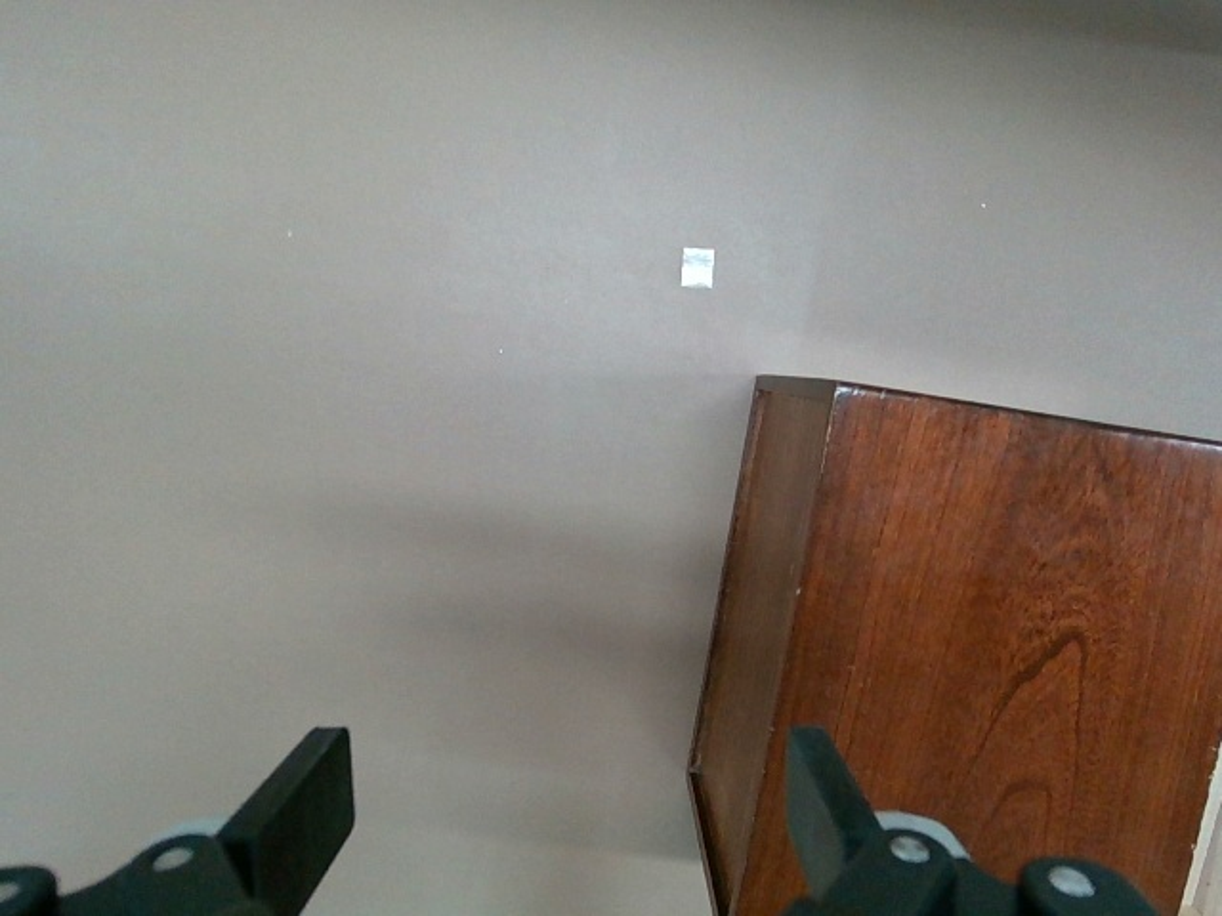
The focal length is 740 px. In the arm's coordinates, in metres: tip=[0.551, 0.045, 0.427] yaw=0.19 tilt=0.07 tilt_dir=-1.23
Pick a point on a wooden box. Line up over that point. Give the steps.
Wooden box: at (974, 590)
Going straight down, the gripper lands at: (598, 460)
Offset right in the picture ≈ 0.203 m
Offset up in the picture ≈ -0.044 m
Picture right, in the arm's axes = (cos(yaw), sin(yaw)) = (cos(0.19), sin(0.19)) = (0.982, 0.189)
Picture up, in the arm's axes = (-sin(yaw), cos(yaw)) = (-0.189, 0.982)
Move = offset right × picture right + offset up × picture up = 0.203 × (0.982, 0.189) + (-0.044) × (-0.189, 0.982) = (0.208, -0.005) m
Target = tip + move = (0.551, 0.045) + (0.208, -0.005) = (0.759, 0.040) m
Length of the move = √(0.208² + (-0.005)²) = 0.208 m
Lined up to begin with (within 0.02 m)? 0.208 ≥ 0.02, so no
